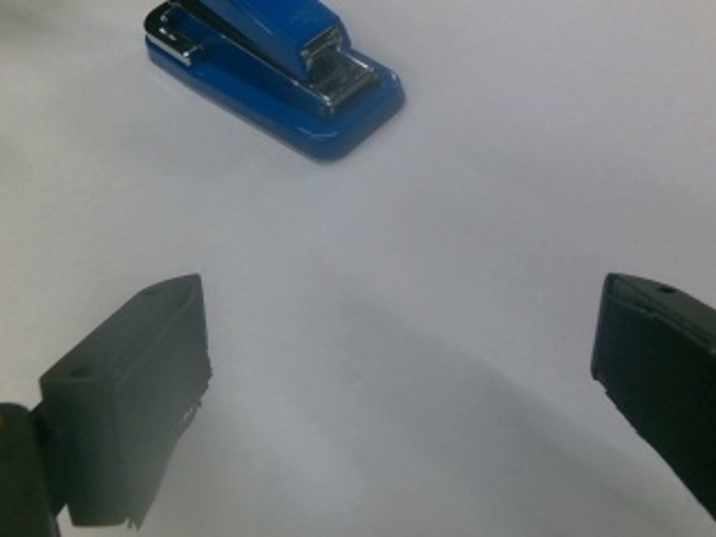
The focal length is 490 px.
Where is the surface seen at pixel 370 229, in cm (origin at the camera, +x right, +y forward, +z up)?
(0.4, 16.9, 1.4)

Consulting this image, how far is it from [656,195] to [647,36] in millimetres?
87

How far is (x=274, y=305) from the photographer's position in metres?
0.16

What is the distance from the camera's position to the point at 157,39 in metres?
0.22

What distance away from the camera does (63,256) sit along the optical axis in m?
0.18

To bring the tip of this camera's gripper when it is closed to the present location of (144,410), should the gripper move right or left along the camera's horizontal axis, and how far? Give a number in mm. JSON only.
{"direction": "left", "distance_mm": 39}

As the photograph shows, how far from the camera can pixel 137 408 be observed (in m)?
0.07

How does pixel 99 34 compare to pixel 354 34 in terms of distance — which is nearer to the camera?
pixel 354 34

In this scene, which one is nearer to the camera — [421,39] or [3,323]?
[3,323]

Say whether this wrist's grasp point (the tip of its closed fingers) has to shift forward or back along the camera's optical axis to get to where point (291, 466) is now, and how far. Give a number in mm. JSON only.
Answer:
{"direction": "forward", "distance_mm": 19}

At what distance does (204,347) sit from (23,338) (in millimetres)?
110

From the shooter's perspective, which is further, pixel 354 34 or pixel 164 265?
pixel 354 34

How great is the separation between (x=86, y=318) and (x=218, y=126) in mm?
95

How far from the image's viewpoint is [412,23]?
0.23 m

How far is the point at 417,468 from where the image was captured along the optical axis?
12.7 cm

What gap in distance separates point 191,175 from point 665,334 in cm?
17.0

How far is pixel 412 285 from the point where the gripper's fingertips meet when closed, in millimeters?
44

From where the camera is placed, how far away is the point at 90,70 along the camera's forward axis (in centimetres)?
24.1

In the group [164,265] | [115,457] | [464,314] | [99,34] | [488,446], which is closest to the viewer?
[115,457]

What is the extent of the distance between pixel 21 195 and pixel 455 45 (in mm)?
196

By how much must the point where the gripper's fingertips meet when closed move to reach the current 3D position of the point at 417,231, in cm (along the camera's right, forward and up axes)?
(1.2, 5.3, 1.9)

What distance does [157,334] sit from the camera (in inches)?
2.93

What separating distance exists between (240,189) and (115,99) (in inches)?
3.67

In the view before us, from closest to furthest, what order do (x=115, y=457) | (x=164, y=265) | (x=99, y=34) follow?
(x=115, y=457)
(x=164, y=265)
(x=99, y=34)

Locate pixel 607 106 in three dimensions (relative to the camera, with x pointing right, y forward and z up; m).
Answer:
(0.095, 0.185, 0.062)

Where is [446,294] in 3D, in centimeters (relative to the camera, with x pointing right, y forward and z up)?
(2.8, 15.2, -0.8)

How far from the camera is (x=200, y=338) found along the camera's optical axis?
9.1cm
